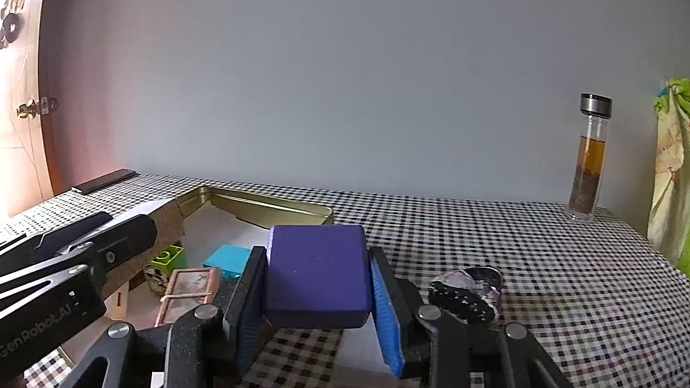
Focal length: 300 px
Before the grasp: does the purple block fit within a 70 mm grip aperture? yes
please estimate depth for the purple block Depth: 102 mm.
